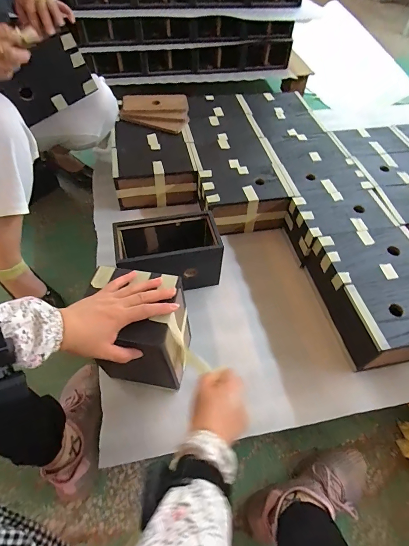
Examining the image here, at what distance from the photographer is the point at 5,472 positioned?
61.6 cm

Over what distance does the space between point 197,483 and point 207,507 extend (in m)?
0.025

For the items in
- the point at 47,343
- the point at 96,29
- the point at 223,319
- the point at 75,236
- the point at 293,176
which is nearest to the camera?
the point at 47,343

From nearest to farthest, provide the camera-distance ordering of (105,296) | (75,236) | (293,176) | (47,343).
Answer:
(47,343) → (105,296) → (293,176) → (75,236)

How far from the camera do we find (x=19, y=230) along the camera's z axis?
2.268 feet

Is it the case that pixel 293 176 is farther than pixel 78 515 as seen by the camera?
Yes

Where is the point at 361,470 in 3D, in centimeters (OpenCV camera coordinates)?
(30.8, 38.8, 61.0)

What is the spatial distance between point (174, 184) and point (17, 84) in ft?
1.312

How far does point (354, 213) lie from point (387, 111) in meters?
1.241

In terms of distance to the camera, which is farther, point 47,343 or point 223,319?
point 223,319

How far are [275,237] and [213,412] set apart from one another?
52.9 centimetres

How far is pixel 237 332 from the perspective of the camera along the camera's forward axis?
68.5 centimetres

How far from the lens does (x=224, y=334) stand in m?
0.680

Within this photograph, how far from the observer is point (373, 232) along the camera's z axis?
0.702m

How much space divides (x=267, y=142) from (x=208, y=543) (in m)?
0.903

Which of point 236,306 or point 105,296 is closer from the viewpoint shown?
point 105,296

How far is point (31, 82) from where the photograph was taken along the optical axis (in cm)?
67.8

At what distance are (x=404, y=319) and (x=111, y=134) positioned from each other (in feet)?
2.991

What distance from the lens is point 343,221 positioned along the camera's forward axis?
71.9cm

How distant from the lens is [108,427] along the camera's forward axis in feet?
1.802

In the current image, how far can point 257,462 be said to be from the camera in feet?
2.099

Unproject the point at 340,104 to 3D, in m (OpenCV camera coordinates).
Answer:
(0.714, -0.889, 1.638)

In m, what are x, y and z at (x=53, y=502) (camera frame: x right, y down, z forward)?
(-0.288, 0.437, 0.593)
